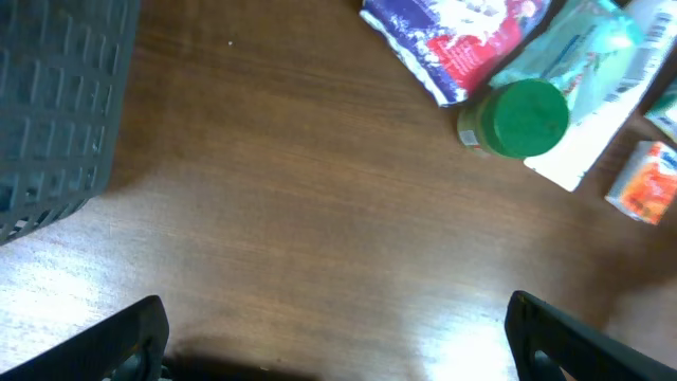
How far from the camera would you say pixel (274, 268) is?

0.373 meters.

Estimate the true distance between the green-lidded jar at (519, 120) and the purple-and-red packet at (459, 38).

0.087 meters.

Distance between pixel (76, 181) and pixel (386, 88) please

0.298 meters.

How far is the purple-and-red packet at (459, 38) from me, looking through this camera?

0.296 meters.

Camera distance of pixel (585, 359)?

0.066 meters.

